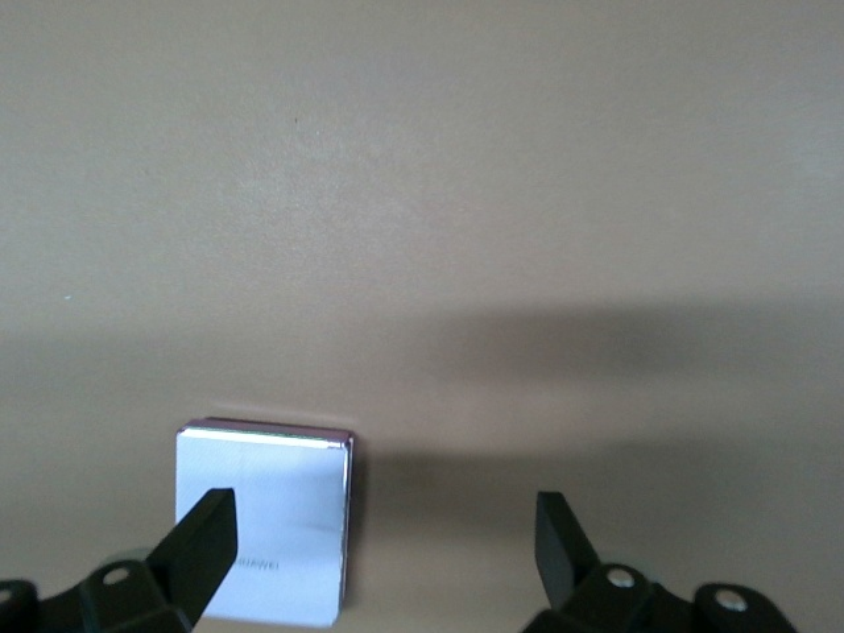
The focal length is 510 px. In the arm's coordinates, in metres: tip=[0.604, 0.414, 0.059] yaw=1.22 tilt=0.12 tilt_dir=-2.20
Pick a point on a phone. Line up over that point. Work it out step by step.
Phone: pixel (267, 521)
Where the gripper would land: (414, 444)
Error right in the image ≈ -0.061 m
Error up in the image ≈ -0.030 m
Image right, in the arm's axes = (cos(yaw), sin(yaw)) = (cos(1.22), sin(1.22)) = (0.344, 0.939)
Image up, in the arm's axes = (-sin(yaw), cos(yaw)) = (-0.939, 0.344)
Move = error right × image right + error up × image up = -0.061 × (0.344, 0.939) + (-0.030) × (-0.939, 0.344) = (0.007, -0.068) m
Goal = tip + move = (0.604, 0.414) + (0.007, -0.068) = (0.611, 0.346) m
Length of the move = √(0.007² + (-0.068)²) = 0.068 m
Lined up already (within 0.02 m)? 0.068 ≥ 0.02, so no
